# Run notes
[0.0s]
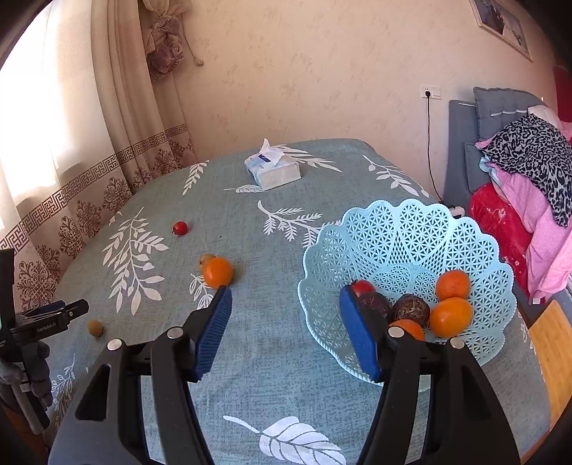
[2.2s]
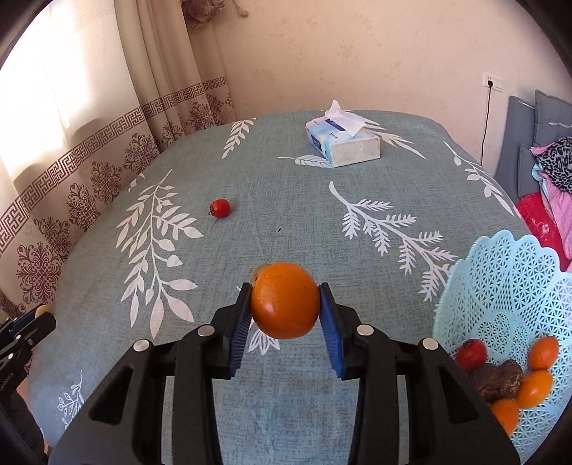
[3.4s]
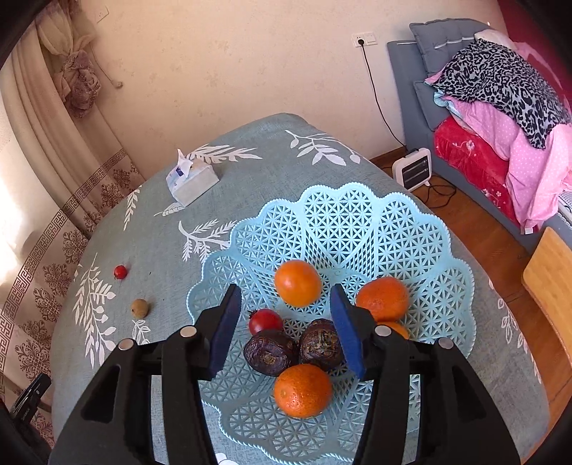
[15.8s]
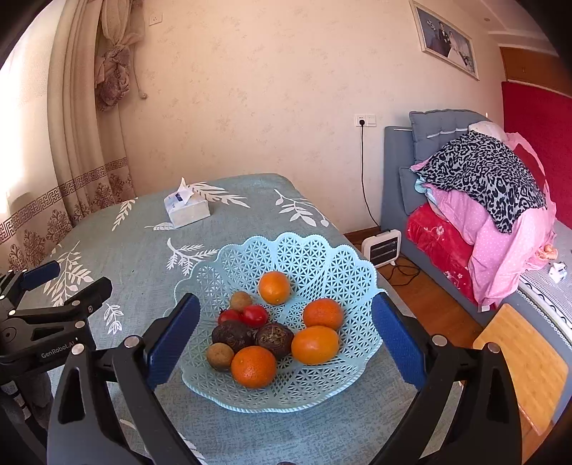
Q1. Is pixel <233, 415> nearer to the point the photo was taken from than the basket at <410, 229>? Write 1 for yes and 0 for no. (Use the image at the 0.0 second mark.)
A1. 1

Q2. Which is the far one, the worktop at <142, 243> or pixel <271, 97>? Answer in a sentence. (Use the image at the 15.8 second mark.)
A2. Between the worktop at <142, 243> and pixel <271, 97>, the more distant from the lens is pixel <271, 97>.

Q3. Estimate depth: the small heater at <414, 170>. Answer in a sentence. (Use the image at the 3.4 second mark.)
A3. Relative to the camera, the small heater at <414, 170> sits at a depth of 1.083 metres.

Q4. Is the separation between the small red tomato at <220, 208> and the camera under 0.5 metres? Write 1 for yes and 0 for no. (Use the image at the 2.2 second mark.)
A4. 1

